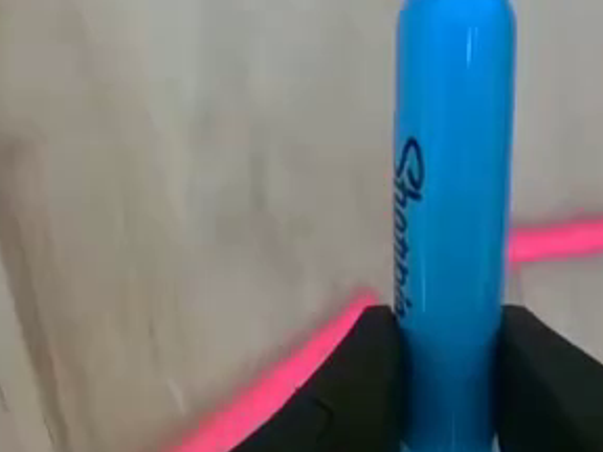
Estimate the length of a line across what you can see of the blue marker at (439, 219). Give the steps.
Actual size ≈ 1.5 cm
Endpoints: (394, 219), (505, 219)
Apparent size = 505 - 394 = 111 px
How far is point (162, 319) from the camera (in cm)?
19.8
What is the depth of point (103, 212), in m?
0.19
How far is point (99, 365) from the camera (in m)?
0.20
